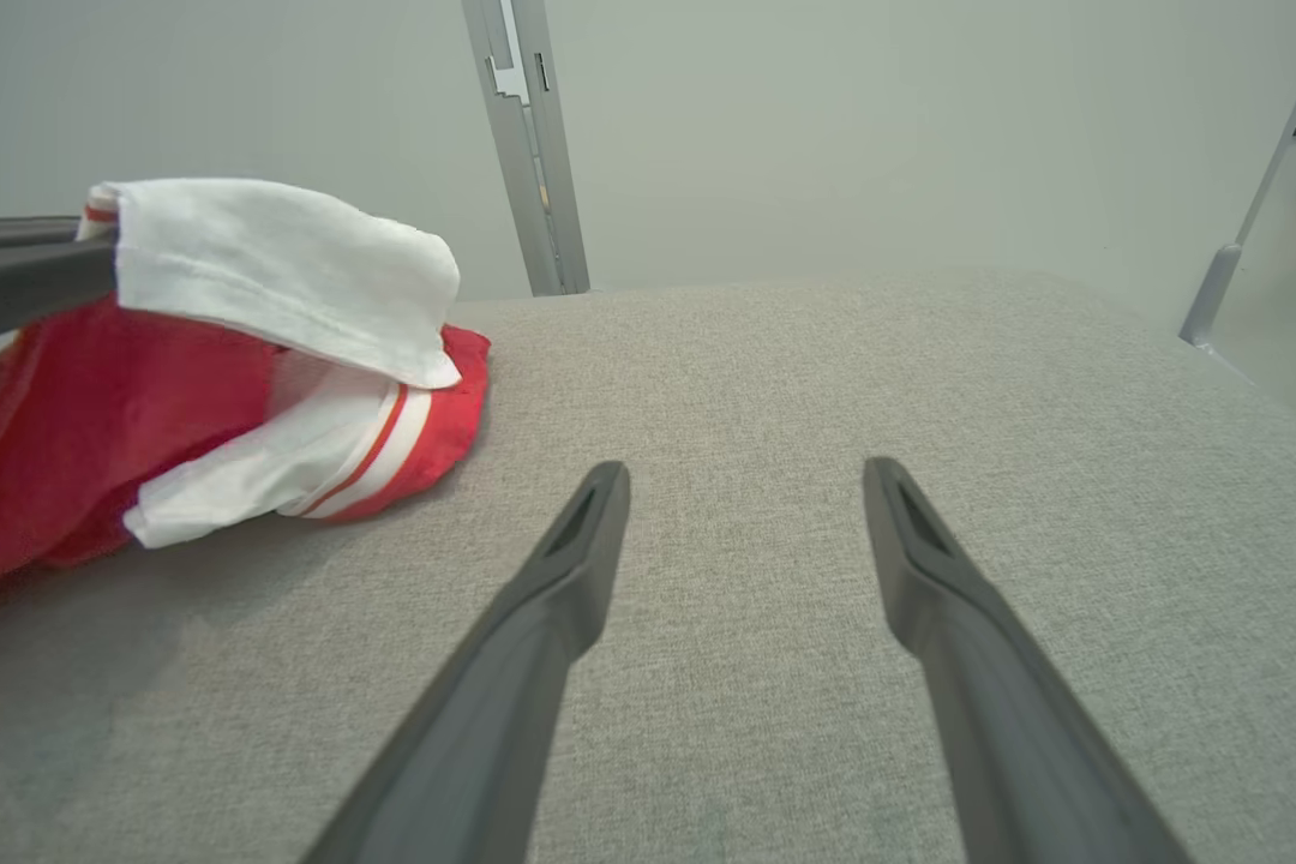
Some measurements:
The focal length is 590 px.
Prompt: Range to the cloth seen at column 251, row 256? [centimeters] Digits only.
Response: 19.4

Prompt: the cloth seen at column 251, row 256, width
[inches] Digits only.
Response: 2.2

